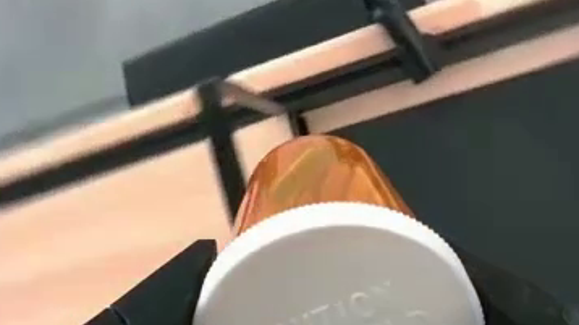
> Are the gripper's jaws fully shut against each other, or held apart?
Held apart, around an object
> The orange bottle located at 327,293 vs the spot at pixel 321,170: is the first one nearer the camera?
yes
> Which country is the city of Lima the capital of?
Peru
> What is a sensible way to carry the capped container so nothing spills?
Keep the lid firmly closed
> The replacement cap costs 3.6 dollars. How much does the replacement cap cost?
The replacement cap costs 3.6 dollars.
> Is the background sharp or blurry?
Blurry
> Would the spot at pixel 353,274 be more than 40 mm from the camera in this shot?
yes
